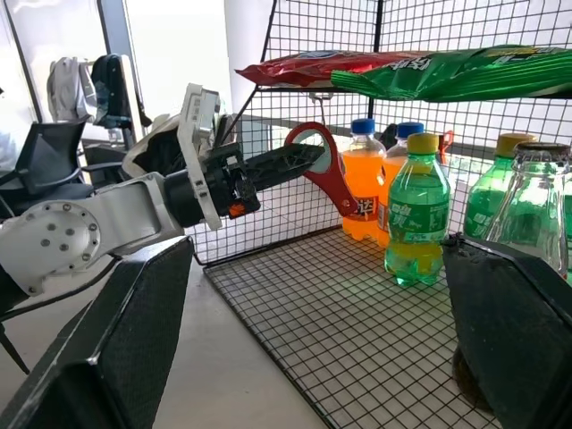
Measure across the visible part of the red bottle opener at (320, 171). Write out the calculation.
Physical span ≈ 3.4 cm
Opposite edges: (309, 179), (340, 159)
Span in the image = √((340 - 309)² + (179 - 159)²) = 37 px
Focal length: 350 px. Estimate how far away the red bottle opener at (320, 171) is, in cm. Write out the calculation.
Distance = focal length · physical span / span in the image = 350 · 3.4 / 37 = 32.2 cm
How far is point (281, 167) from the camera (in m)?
0.306
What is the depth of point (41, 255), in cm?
25.4
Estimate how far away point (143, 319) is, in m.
0.068
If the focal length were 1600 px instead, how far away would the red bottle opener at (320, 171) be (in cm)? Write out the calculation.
Distance = focal length · physical span / span in the image = 1600 · 3.4 / 37 = 147.0 cm
